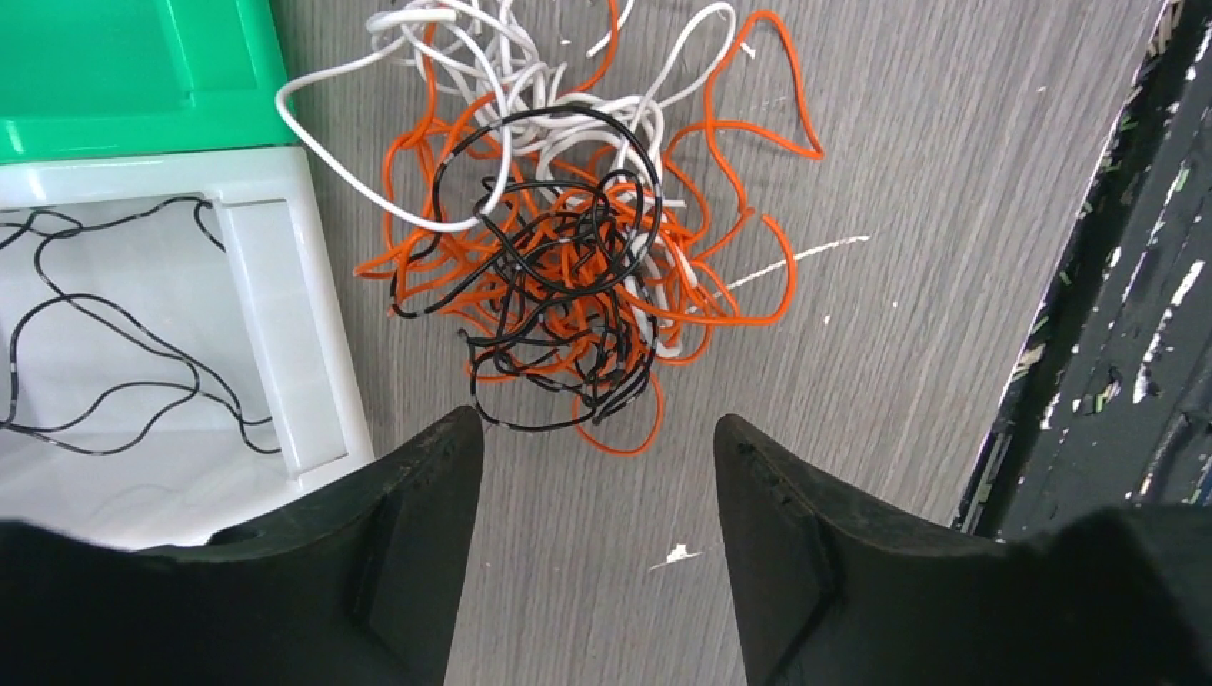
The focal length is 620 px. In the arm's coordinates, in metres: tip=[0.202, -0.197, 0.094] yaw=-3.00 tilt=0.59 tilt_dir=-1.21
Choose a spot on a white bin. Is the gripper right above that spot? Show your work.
White bin: pixel (286, 286)
Spot straight below the gripper: (631, 331)
Gap right in the image ≈ -0.108 m
Gap up in the image ≈ 0.021 m
Image right, in the arm's axes = (cos(yaw), sin(yaw)) = (cos(-3.00), sin(-3.00)) = (-0.990, -0.141)
Image up, in the arm's axes = (-sin(yaw), cos(yaw)) = (0.141, -0.990)
Move = gap right * image right + gap up * image up = -0.108 * (-0.990, -0.141) + 0.021 * (0.141, -0.990) = (0.110, -0.006) m
Goal = tip + move = (0.202, -0.197) + (0.110, -0.006) = (0.312, -0.203) m
Length of the move = sqrt(0.110^2 + (-0.006)^2) = 0.110 m
Lined up (within 0.02 m)? 0.110 >= 0.02, so no
